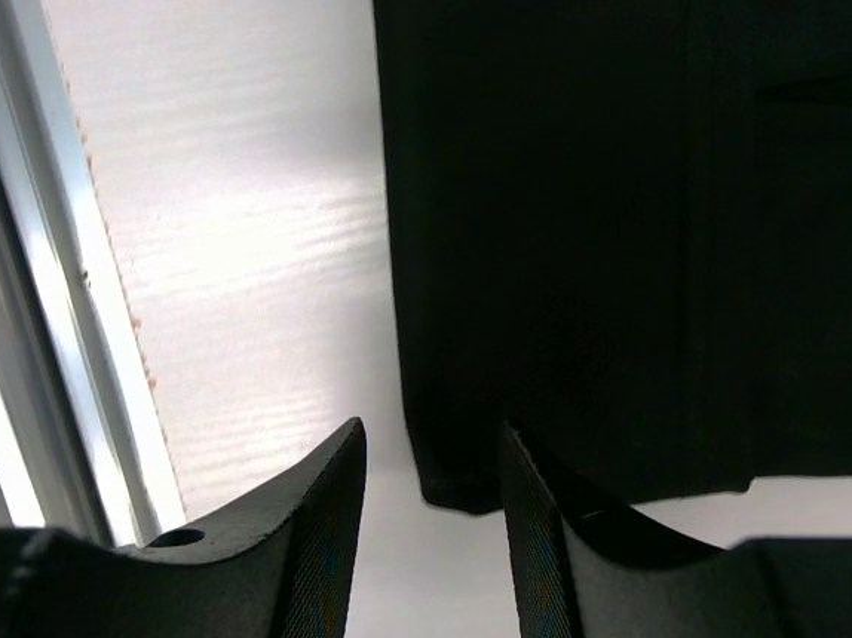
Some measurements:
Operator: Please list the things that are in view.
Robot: Black fabric, metal rail, white surface, gripper fingers
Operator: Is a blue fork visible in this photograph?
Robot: No, a blue fork is not visible in the photograph.
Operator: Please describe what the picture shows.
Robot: The picture shows a piece of black fabric lying on a white surface, with a metallic rail along the left side and two dark gripper fingers at the bottom.
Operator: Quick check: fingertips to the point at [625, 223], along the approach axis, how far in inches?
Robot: approximately 1.8 in
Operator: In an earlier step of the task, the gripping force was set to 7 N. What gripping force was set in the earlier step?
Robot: The gripping force was set to 7 N.
